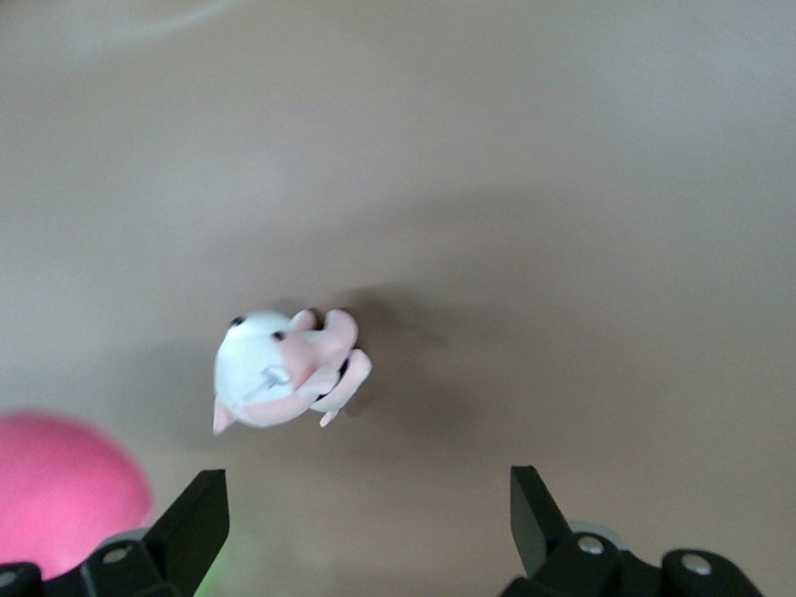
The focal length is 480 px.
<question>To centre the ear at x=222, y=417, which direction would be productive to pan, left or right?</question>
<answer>left</answer>
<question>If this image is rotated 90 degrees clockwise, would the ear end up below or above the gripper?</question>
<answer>above</answer>
